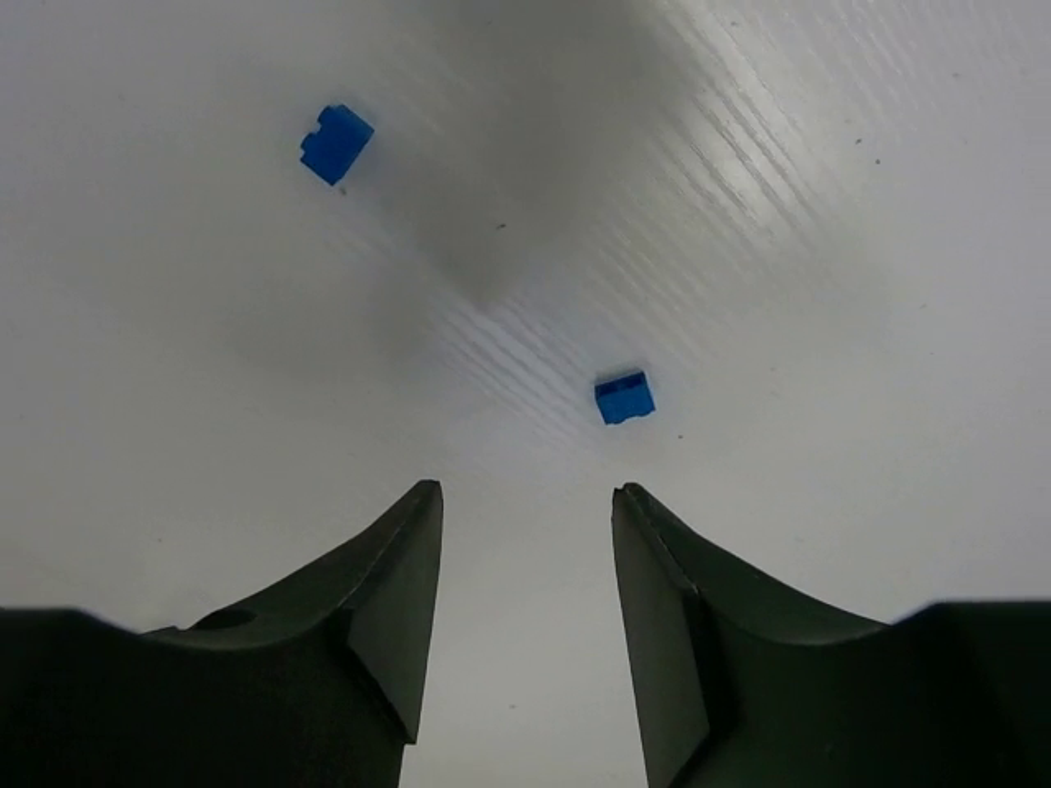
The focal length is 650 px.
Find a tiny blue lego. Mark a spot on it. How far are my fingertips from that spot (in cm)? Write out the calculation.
Where the fingertips would meet: pixel (525, 496), depth ≈ 14.9 cm
Tiny blue lego: pixel (340, 138), depth ≈ 15.3 cm
Ahead = object depth - fingertip depth = 15.3 - 14.9 = 0.4 cm
Right of the fingertips ≈ -4.4 cm
Down from the fingertips ≈ -8.5 cm
Total distance = √(ahead² + right² + down²) = √(0.4² + (-4.4)² + (-8.5)²) = 9.6 cm
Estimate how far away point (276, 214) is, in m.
0.169
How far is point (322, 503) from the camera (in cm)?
22.3
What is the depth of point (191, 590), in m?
0.249
